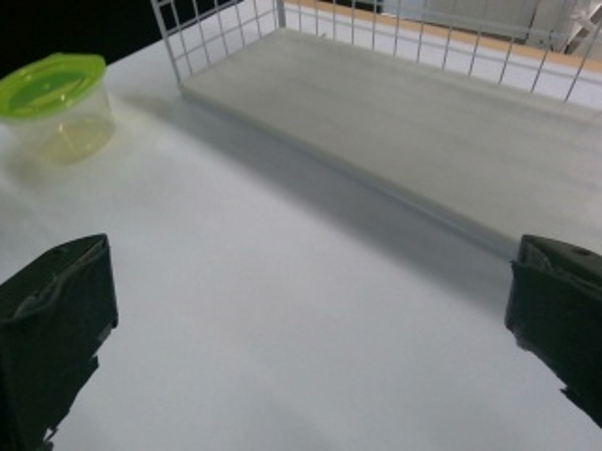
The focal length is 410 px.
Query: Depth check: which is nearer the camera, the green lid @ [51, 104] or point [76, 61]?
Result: green lid @ [51, 104]
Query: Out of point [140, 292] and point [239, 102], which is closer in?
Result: point [140, 292]
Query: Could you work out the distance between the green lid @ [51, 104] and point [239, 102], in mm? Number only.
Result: 156
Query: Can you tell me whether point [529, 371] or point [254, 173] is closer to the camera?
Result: point [529, 371]
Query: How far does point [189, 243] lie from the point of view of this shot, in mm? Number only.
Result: 282
